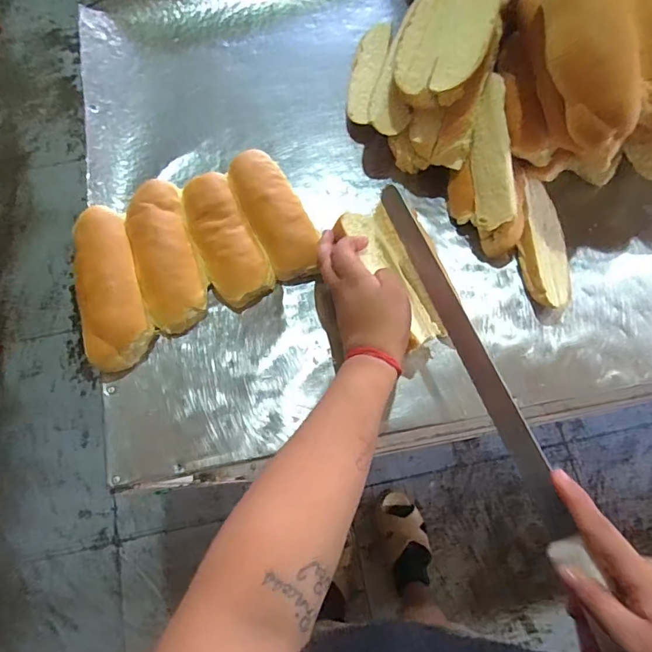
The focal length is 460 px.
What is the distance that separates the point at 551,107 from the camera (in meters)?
0.421

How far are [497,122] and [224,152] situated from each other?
290 mm

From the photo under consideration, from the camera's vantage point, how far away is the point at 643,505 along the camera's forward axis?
1163mm

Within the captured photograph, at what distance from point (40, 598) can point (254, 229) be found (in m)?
1.151

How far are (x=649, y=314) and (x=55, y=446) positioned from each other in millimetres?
1372

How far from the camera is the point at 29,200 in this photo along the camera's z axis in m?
1.485

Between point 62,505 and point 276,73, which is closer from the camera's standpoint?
point 276,73

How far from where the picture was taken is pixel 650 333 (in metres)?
0.444

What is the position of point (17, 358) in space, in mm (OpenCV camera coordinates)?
(-901, 95, 1352)

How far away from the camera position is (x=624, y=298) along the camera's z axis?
18.08 inches

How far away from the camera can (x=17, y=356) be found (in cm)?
135.4

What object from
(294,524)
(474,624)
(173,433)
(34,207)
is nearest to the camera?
(294,524)

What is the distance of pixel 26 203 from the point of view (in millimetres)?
1481

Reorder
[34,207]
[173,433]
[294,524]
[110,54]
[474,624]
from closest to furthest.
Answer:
[294,524] → [173,433] → [110,54] → [474,624] → [34,207]

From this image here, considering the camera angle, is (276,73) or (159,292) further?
(276,73)

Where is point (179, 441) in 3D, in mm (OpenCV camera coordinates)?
(-135, 107, 425)

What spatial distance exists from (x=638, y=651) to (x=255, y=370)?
0.333 m

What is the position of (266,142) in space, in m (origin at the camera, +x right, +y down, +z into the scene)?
(-0.068, -0.210, 0.528)

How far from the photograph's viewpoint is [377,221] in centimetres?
45.2

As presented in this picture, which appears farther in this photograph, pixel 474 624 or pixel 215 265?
pixel 474 624

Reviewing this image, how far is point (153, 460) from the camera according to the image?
1.385 ft

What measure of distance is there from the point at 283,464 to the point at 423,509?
3.278ft

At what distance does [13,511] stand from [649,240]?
147.3 cm
